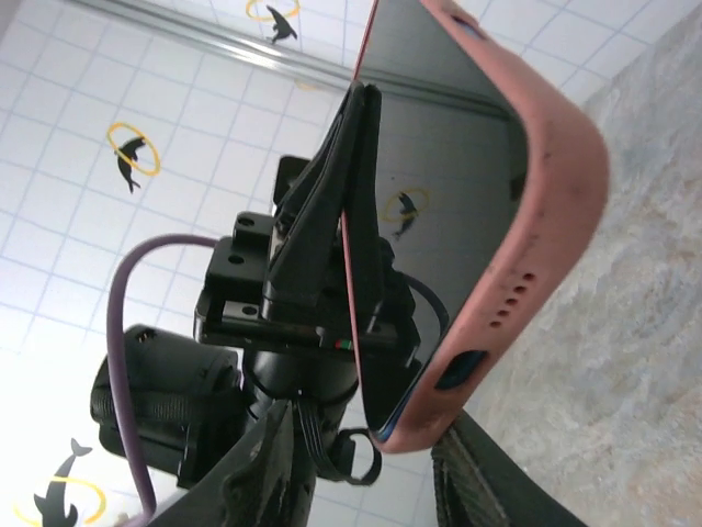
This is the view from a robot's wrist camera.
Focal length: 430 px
From where the picture was taken, the spot at 121,365 is about 20 cm away.
From the spot at 545,152 to the spot at 363,280 it is 11 cm.
Checking the spot at 545,152 against the spot at 664,210, the farther from the camera turns out to be the spot at 664,210.
